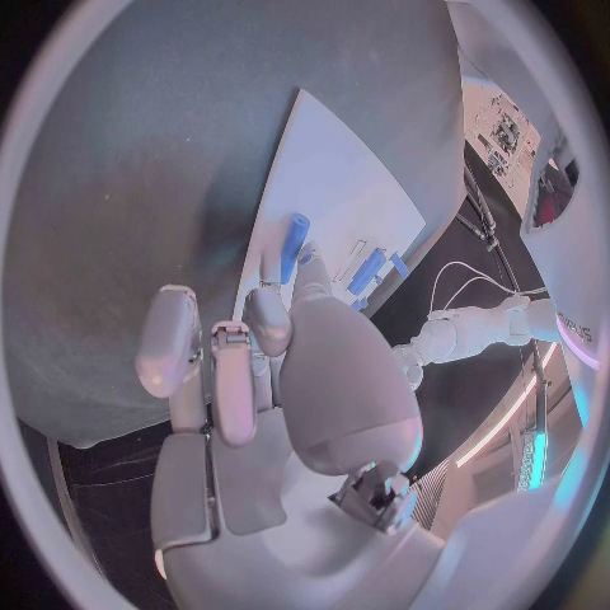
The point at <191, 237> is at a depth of 0.089 m.
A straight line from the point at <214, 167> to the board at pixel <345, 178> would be 0.096 m long.
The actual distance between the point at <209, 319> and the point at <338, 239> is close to 0.146 m.
